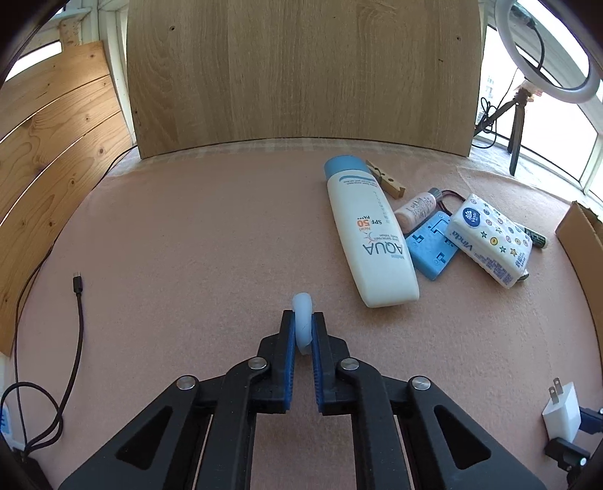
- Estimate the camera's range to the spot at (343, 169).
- About 185mm.
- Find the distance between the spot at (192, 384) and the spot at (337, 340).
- About 64mm.
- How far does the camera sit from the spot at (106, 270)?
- About 152mm.
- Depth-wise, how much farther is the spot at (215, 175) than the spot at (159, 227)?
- About 51mm.
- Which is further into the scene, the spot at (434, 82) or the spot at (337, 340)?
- The spot at (434, 82).
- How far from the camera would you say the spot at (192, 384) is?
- About 63mm.
